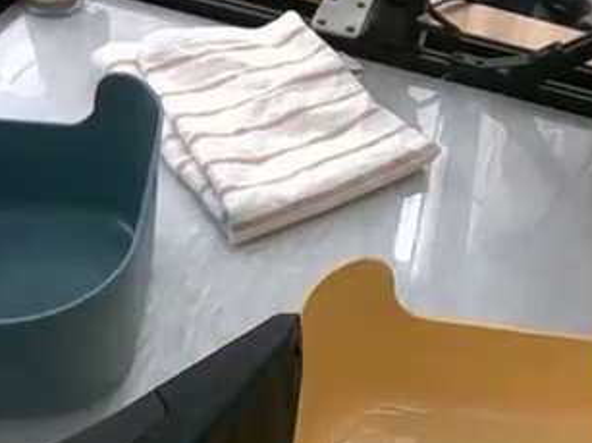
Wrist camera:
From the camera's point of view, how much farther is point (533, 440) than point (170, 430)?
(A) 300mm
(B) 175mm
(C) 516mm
A

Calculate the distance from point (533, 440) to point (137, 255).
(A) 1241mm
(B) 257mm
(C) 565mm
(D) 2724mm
B

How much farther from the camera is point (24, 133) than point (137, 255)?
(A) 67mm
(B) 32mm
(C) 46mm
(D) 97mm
D

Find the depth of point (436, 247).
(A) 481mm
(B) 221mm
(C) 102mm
A

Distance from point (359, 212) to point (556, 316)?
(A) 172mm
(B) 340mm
A

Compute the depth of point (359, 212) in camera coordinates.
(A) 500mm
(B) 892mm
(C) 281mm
A

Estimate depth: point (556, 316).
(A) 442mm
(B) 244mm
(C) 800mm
A

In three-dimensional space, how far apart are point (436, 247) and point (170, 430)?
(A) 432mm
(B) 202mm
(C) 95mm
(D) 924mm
A

